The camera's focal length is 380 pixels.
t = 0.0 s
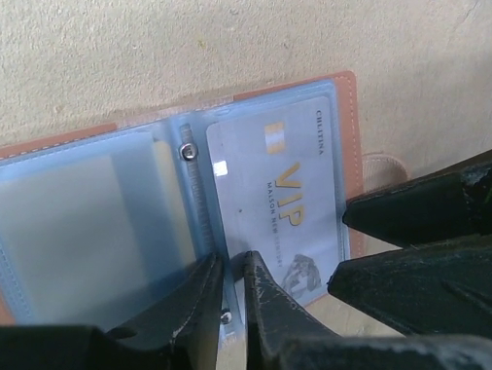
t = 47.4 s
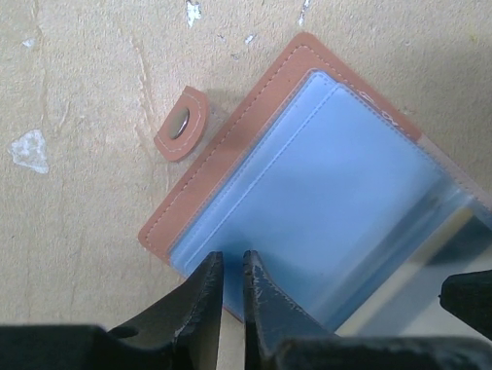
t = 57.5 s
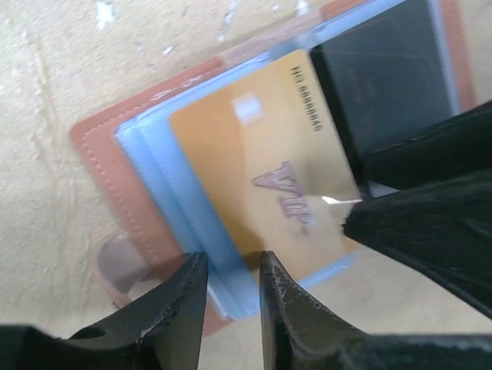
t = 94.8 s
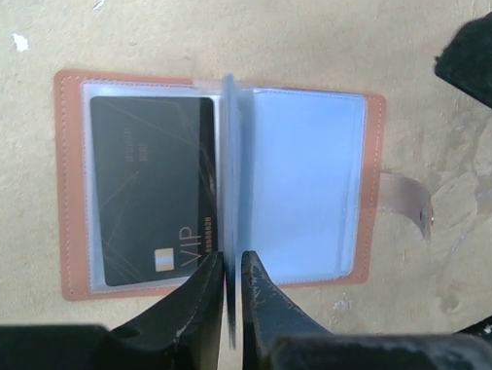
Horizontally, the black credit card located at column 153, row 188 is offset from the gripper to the left.
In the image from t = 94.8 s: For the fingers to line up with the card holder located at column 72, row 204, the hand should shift 75 millimetres left.
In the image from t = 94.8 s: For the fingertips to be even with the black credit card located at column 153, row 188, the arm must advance 40 millimetres.
